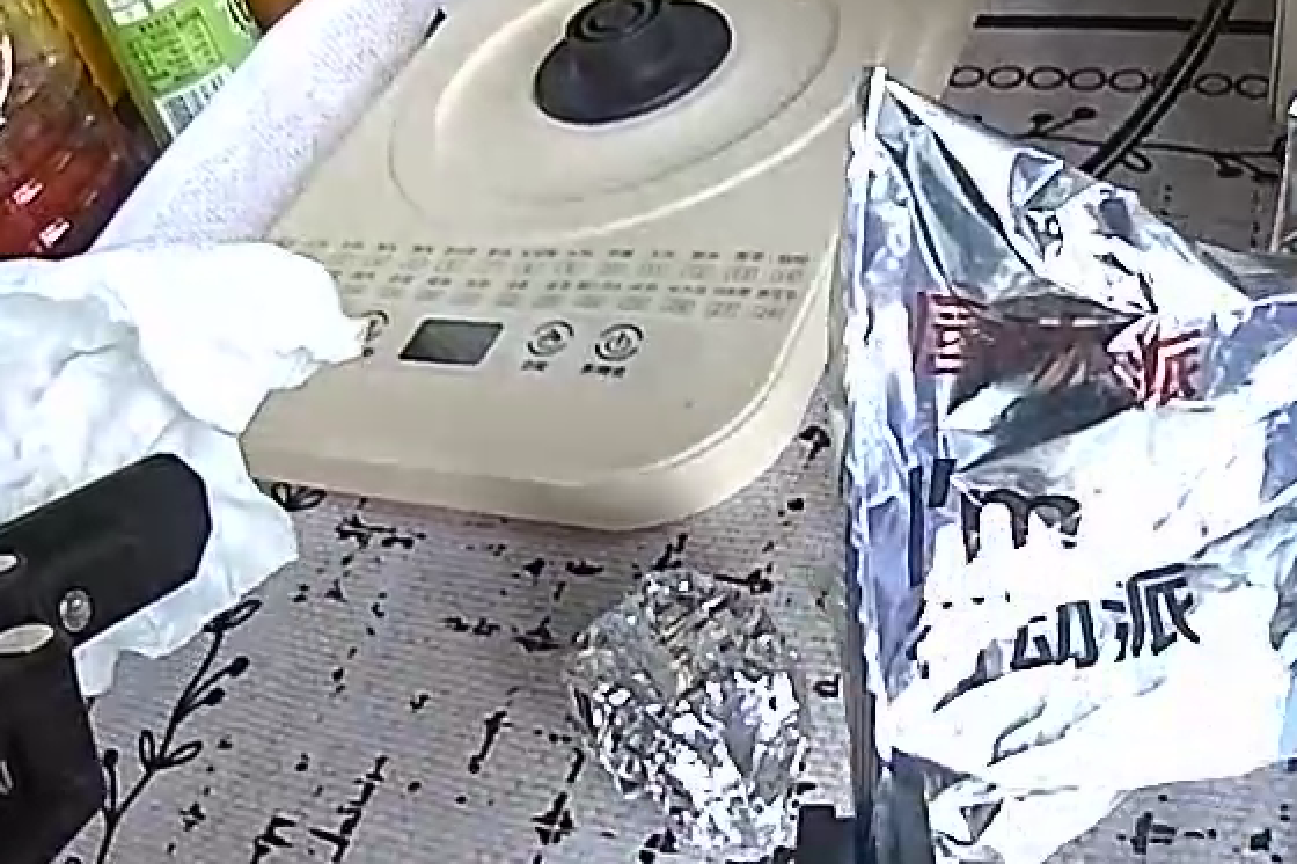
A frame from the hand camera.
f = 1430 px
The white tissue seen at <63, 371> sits 165 mm from the camera.
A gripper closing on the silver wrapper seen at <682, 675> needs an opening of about 38 mm.
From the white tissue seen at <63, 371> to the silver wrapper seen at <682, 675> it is 111 mm.
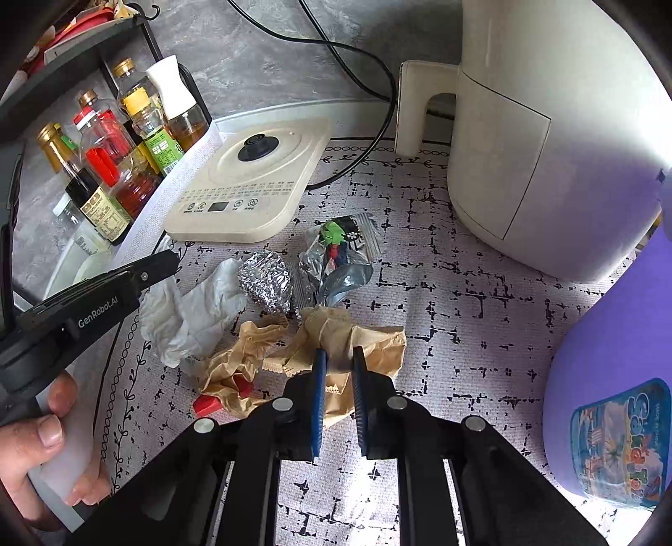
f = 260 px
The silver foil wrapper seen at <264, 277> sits 174 mm from the camera.
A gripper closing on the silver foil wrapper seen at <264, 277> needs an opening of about 38 mm.
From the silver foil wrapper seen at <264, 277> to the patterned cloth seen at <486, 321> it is 167 mm.
